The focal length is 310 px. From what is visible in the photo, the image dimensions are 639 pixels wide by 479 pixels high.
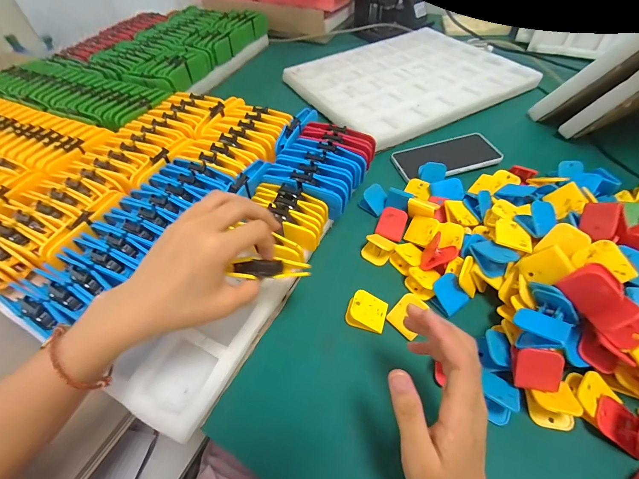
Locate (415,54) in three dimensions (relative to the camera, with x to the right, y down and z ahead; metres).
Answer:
(0.223, -0.432, 0.732)

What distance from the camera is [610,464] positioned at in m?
0.264

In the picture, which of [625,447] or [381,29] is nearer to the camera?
[625,447]

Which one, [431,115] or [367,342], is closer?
[367,342]

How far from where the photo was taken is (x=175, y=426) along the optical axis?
0.908 ft

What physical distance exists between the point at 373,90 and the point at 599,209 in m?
0.454

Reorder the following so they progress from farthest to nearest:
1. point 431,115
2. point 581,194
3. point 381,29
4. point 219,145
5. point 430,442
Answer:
1. point 381,29
2. point 431,115
3. point 219,145
4. point 581,194
5. point 430,442

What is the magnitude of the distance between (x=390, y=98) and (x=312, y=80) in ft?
0.591

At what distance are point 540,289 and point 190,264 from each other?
329 mm

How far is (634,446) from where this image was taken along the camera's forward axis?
260 millimetres

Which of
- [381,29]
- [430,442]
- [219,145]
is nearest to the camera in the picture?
[430,442]

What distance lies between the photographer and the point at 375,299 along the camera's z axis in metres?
0.362

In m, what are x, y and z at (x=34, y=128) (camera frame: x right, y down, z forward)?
(-0.465, -0.181, 0.513)

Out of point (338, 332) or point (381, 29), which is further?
point (381, 29)

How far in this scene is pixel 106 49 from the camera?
719mm

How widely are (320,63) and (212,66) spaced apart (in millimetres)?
252

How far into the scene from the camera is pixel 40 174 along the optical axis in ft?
1.449

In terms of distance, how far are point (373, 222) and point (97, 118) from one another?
500 millimetres

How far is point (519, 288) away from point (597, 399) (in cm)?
11.2

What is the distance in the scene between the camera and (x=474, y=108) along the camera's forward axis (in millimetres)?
601

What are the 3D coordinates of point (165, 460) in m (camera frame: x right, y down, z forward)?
(-0.297, 0.425, 0.605)

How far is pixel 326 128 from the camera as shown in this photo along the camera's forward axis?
476 mm

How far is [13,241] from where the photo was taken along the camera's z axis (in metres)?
0.365
